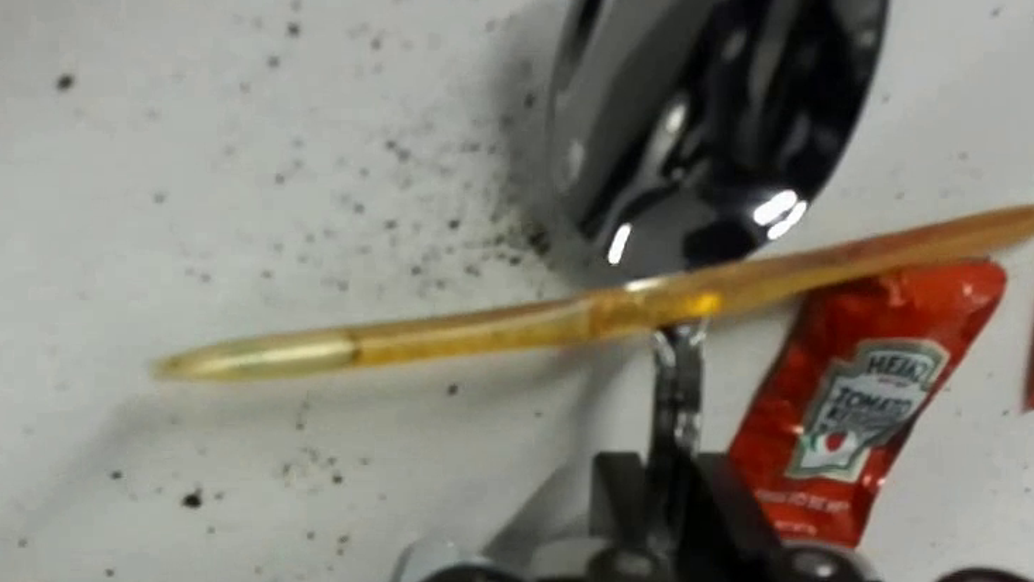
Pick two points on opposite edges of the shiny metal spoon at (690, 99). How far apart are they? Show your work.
Real size ≈ 4.1 cm
Edges: (545, 99), (865, 99)
Size in the image = 865 − 545 = 320 px
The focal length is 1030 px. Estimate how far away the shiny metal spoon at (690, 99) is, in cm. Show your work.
Depth = focal length × real size / size in the image = 1030 × 4.1 / 320 = 13.2 cm
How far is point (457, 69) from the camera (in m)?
0.132
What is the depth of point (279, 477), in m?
0.155
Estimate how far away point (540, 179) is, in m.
0.146
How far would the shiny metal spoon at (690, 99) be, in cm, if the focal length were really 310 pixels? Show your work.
Depth = focal length × real size / size in the image = 310 × 4.1 / 320 = 4.0 cm
